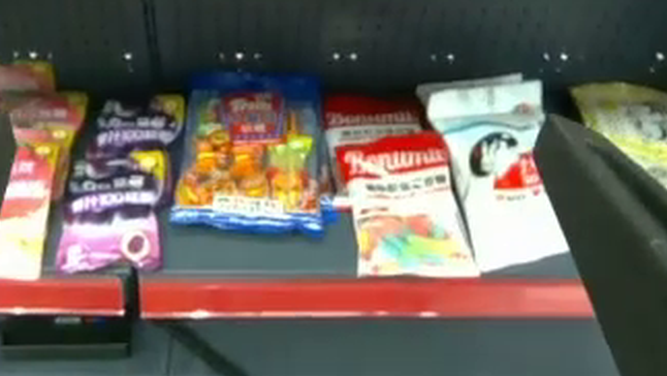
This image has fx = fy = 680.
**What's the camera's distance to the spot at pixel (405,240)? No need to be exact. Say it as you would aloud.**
Seventy-two centimetres

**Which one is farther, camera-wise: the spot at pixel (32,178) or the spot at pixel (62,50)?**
The spot at pixel (62,50)

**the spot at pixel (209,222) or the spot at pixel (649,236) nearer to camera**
The spot at pixel (649,236)

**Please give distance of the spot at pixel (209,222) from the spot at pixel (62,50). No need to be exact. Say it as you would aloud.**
Thirty-one centimetres

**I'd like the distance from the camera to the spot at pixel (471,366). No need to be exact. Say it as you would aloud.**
One hundred seven centimetres

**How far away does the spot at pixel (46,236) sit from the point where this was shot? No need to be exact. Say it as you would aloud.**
Sixty-seven centimetres

